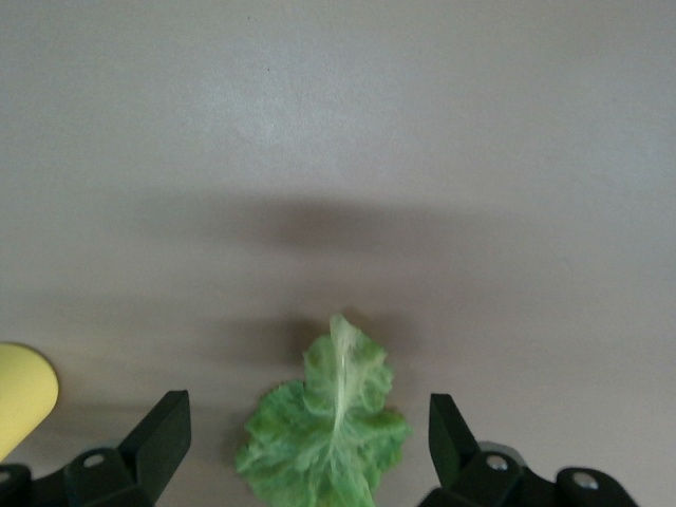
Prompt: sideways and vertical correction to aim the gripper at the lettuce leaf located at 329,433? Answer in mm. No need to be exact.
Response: 4 millimeters to the right / 77 millimeters down

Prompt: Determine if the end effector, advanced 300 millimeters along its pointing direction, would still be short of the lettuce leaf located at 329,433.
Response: no

